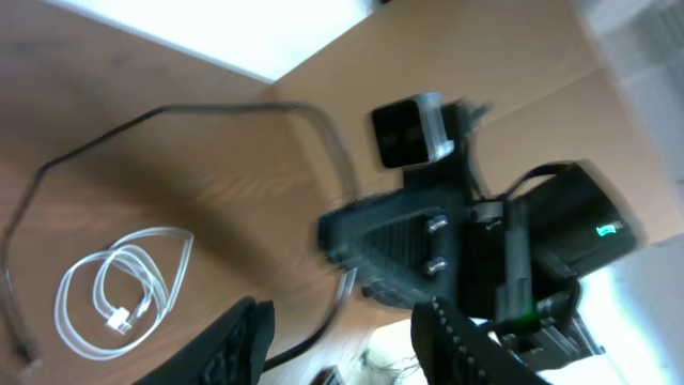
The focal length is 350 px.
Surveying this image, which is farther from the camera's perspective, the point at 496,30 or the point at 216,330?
the point at 496,30

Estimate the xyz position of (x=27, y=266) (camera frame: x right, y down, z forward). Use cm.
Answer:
(-32.3, 7.5, 35.0)

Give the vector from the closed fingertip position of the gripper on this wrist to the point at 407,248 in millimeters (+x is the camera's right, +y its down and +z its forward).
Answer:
(31, -7, 70)

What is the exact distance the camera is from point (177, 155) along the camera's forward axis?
0.600m

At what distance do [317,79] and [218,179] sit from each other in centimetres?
50.0

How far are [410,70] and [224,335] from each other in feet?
3.126

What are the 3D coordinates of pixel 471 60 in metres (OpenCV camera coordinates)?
(0.321, -0.334, 0.873)

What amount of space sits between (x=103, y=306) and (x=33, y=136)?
218 mm

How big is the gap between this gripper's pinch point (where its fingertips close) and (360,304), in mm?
919

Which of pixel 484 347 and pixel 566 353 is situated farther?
pixel 566 353

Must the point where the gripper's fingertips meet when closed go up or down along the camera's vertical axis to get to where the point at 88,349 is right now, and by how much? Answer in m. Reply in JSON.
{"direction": "down", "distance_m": 0.133}

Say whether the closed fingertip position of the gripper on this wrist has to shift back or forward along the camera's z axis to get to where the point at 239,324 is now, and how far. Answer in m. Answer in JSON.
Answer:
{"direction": "back", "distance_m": 0.020}

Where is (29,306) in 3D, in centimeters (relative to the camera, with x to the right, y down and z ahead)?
(-31.1, 11.2, 33.9)

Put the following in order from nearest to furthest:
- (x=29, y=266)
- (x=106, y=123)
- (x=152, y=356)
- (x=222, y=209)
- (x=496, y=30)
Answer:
1. (x=29, y=266)
2. (x=152, y=356)
3. (x=106, y=123)
4. (x=222, y=209)
5. (x=496, y=30)

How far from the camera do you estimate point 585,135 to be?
803 millimetres

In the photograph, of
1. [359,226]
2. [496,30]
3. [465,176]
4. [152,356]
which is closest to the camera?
[359,226]

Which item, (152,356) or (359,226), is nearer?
(359,226)

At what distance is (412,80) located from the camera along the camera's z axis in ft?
3.057

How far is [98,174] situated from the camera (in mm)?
457

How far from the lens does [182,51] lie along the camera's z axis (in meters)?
0.736

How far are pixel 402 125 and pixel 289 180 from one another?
72.4cm

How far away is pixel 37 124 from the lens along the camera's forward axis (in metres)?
0.416

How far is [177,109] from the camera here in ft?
2.121

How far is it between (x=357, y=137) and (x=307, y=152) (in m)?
0.170

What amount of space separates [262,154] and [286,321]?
39.4 cm

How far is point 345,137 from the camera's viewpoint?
1021 mm

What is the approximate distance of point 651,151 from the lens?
29.83 inches
